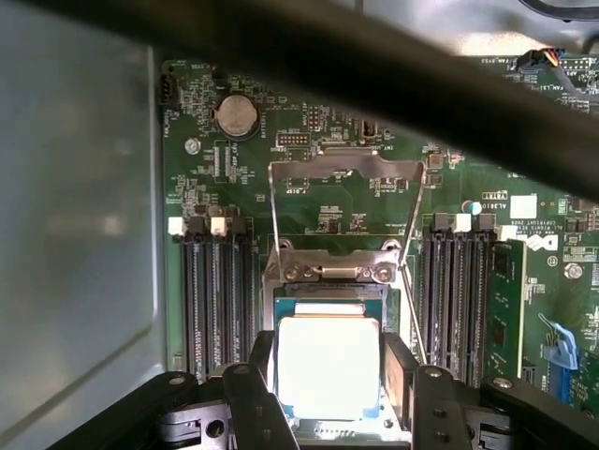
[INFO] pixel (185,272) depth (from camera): 7.6 inches
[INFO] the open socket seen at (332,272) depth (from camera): 7.3 inches
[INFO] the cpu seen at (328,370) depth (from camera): 5.9 inches
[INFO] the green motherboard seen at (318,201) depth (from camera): 7.5 inches
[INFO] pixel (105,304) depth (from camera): 5.7 inches
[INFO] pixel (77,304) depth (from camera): 5.0 inches
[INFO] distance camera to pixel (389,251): 7.3 inches
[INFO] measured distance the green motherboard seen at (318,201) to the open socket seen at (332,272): 1.5 inches
